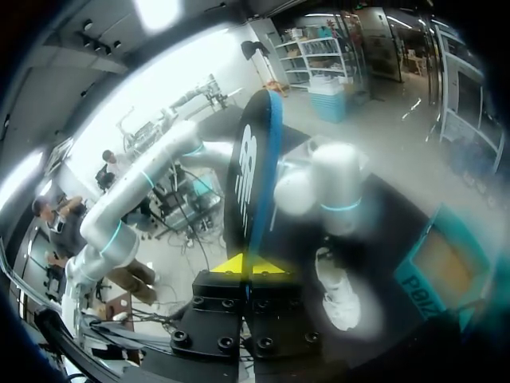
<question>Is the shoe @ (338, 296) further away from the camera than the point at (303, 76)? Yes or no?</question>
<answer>no</answer>
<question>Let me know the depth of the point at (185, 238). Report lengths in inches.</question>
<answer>The camera sees the point at (185, 238) at a depth of 78.8 in.</answer>
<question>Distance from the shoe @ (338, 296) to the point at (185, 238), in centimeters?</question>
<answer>A string stretched from the point at (185, 238) to the shoe @ (338, 296) would measure 197.7 cm.</answer>
